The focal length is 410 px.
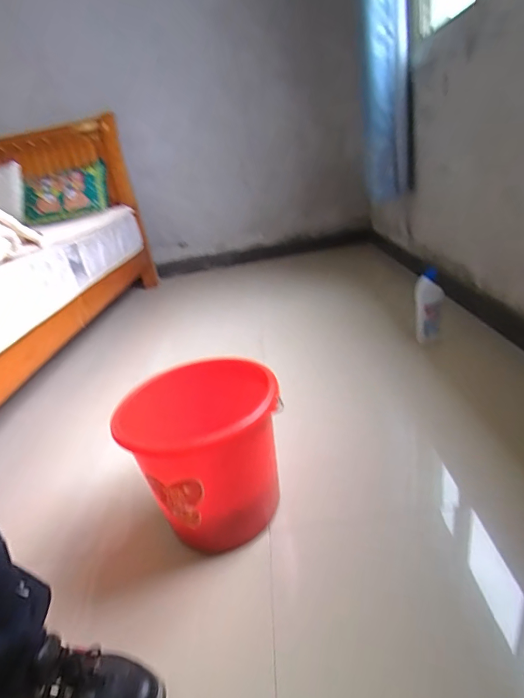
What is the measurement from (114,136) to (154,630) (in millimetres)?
2413

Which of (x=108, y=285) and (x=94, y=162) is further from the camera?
(x=94, y=162)

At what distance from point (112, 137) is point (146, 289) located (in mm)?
865

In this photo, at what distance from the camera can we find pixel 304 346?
6.740 ft

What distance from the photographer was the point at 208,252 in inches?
106.61

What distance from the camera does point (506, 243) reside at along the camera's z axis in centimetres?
162.7

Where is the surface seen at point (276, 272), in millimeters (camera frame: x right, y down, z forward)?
(84, -451, 2431)

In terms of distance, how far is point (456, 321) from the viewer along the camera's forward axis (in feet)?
5.031

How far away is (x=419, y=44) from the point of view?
2031 millimetres

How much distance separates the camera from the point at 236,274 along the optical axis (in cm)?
254.9

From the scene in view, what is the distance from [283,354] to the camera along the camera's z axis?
6.765 feet

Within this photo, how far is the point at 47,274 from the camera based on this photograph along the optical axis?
4.750 feet

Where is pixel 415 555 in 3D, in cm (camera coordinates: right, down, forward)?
(28.9, 38.9, 77.8)

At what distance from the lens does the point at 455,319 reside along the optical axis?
1.534 metres

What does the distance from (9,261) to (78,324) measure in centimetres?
39.8

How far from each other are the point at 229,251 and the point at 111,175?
2.759 ft

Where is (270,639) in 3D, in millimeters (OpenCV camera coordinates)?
(14, 512, 728)

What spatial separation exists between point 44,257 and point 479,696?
159.9cm

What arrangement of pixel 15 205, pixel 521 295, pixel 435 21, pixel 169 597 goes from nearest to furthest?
pixel 169 597, pixel 521 295, pixel 435 21, pixel 15 205

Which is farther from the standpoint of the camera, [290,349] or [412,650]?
[290,349]

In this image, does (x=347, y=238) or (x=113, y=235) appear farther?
(x=347, y=238)

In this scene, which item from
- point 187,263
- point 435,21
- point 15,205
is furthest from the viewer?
point 187,263

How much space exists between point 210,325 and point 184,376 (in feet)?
5.118
